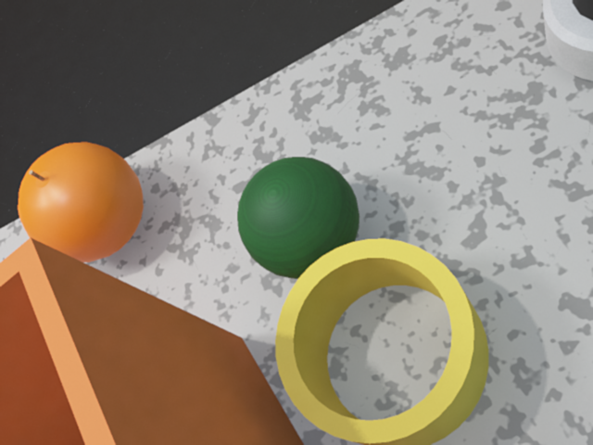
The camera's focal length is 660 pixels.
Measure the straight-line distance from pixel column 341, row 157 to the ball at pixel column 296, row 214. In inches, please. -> 3.5
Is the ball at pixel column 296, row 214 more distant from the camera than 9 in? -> yes
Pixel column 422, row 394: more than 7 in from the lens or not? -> yes
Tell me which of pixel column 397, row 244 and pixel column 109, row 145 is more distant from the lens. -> pixel column 109, row 145
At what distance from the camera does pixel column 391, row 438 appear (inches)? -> 11.2
